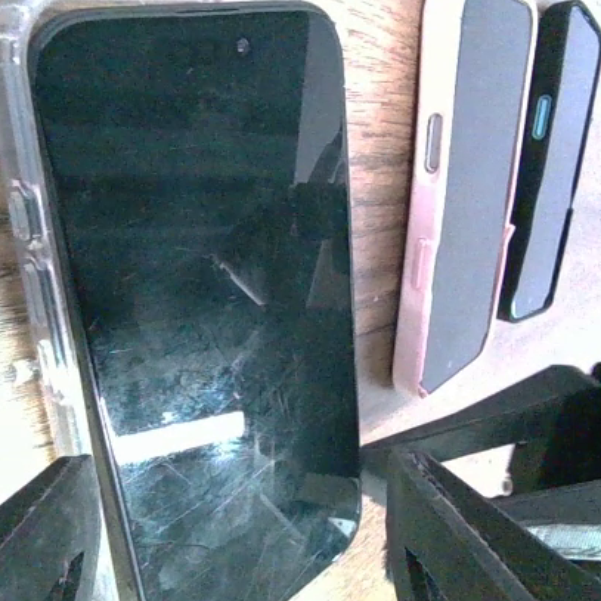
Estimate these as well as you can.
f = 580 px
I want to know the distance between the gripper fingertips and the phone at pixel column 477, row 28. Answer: around 17.0 centimeters
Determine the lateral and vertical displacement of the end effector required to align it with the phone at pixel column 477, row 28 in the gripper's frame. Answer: right 7.8 centimeters / up 6.6 centimeters
